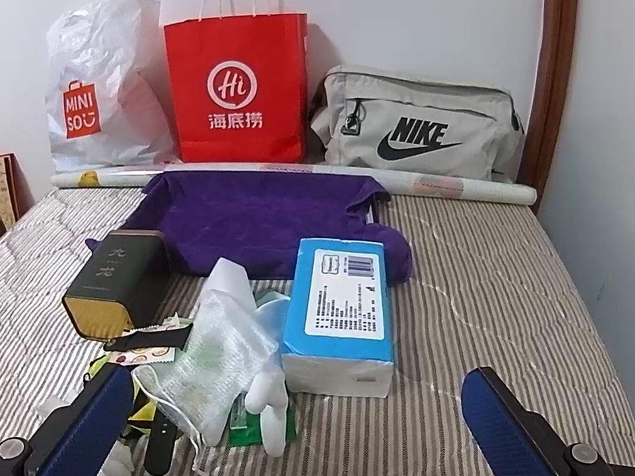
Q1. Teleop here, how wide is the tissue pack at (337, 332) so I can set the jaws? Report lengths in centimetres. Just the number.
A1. 8.8

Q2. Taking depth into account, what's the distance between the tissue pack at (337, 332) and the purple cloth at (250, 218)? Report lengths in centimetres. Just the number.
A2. 28.4

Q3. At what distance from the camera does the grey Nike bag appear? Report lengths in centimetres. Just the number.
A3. 59.7

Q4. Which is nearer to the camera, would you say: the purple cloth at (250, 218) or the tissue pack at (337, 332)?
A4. tissue pack

